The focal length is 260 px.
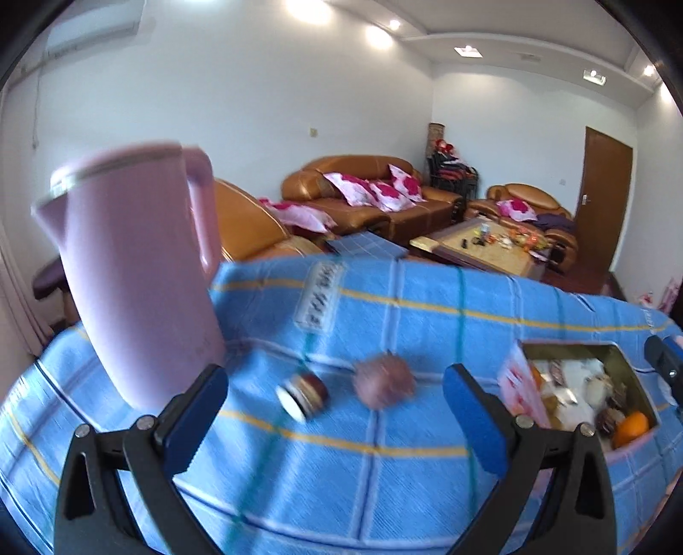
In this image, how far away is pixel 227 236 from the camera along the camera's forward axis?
0.821 metres

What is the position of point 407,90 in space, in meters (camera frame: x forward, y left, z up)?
(2.837, -1.065, 2.906)

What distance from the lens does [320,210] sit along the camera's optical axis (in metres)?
1.880

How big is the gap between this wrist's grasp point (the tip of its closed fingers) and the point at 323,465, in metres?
0.093

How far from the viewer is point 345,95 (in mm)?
2252

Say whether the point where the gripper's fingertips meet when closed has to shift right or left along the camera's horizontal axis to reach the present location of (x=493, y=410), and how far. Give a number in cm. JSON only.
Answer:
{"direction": "right", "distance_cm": 5.5}

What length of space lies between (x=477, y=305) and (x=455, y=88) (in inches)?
182.41

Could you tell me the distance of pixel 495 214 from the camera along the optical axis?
262.4 centimetres

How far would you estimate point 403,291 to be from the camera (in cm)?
27.4

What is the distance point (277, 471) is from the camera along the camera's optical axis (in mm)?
150

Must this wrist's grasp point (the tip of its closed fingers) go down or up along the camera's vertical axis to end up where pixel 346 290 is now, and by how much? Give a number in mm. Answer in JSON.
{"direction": "up", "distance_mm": 36}

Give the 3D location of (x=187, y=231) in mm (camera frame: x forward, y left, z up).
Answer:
(180, 116, 48)

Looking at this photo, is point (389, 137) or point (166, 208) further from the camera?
point (389, 137)

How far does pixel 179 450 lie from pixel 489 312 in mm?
298

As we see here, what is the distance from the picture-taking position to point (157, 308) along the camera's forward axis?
0.158 m

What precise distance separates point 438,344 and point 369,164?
8.961ft

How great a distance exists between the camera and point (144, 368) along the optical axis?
0.160 m

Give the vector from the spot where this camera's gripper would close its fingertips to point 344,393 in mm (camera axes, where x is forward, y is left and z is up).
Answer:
(83, -9, -53)

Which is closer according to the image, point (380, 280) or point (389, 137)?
point (380, 280)

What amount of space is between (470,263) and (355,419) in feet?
4.102

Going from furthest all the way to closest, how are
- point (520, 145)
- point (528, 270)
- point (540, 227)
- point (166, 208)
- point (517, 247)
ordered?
point (520, 145), point (540, 227), point (517, 247), point (528, 270), point (166, 208)

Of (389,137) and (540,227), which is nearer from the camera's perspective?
(540,227)

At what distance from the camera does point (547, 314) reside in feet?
0.798

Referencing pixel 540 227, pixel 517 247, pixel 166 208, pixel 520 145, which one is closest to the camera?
pixel 166 208

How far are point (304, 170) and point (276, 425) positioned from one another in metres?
2.418

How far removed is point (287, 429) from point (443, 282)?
0.220 m

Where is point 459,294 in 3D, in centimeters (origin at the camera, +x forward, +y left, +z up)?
(26.8, -13.9, -0.3)
